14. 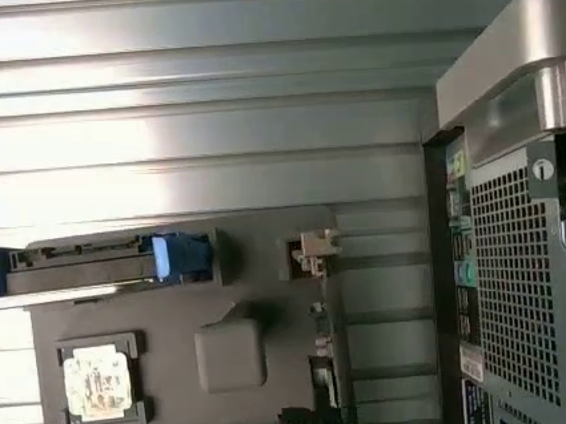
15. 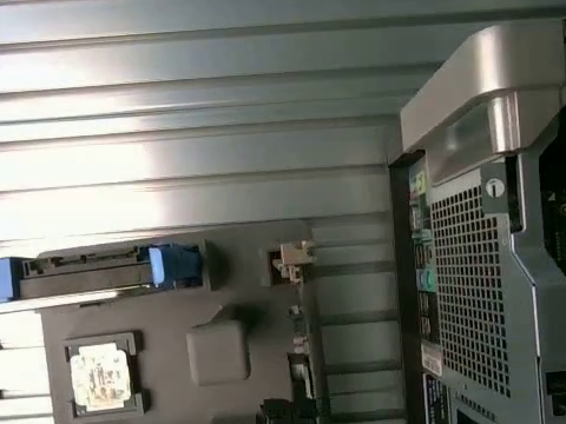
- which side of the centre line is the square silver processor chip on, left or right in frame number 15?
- left
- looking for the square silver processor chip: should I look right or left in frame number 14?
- left
